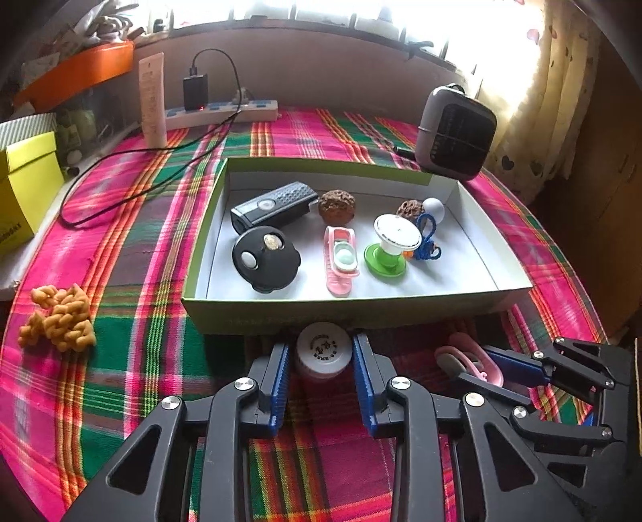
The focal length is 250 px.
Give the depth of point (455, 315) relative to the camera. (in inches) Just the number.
5.8
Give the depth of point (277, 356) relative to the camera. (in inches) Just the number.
3.8
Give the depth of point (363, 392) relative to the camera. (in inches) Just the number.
3.2
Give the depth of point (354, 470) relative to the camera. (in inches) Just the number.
3.7
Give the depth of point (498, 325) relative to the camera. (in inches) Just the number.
6.4
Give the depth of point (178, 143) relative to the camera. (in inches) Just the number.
11.2
